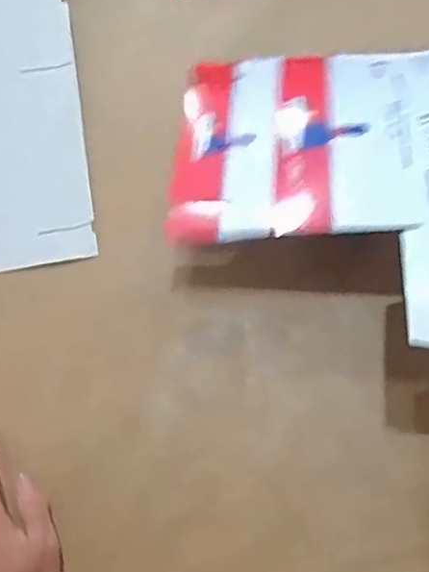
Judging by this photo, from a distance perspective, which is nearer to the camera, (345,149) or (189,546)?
(189,546)

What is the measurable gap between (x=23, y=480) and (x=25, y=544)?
0.180 ft

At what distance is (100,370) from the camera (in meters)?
0.52

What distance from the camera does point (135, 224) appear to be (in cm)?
56.3

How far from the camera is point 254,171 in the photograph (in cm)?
52.1

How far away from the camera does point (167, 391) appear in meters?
0.51

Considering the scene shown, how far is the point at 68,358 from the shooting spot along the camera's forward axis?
528 millimetres

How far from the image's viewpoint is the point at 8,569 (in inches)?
16.35

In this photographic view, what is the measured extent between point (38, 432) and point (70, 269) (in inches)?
5.83

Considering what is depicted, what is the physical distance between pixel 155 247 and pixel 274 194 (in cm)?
12.1

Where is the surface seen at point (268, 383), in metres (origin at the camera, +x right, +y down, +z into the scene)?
(0.048, 0.086, 0.505)

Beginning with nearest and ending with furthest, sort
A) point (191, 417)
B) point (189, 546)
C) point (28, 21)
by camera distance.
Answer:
1. point (189, 546)
2. point (191, 417)
3. point (28, 21)

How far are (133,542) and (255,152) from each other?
342 millimetres

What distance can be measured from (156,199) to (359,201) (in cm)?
19.0

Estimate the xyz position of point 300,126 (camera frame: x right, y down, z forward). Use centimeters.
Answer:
(7.7, -13.5, 54.5)

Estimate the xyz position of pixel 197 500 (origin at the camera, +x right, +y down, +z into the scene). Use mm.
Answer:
(-14, 178, 471)

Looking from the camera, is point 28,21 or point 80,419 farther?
point 28,21

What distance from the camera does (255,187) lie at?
0.51 m

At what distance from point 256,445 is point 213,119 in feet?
0.98

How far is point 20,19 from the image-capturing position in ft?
2.20

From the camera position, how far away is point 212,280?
531 millimetres

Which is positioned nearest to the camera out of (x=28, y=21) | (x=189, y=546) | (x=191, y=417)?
(x=189, y=546)

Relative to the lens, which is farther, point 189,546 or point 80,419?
point 80,419
